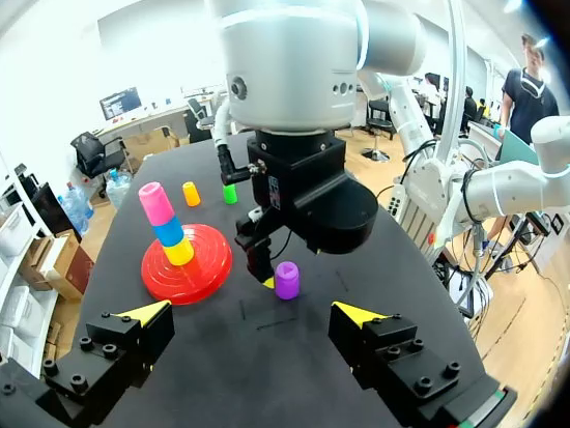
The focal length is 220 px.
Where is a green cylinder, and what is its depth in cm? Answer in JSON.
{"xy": [230, 193], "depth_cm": 50.6}
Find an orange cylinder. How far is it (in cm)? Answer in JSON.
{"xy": [192, 193], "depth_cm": 52.2}
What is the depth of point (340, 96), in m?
0.104
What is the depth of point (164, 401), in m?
0.201
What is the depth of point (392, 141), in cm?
261.1
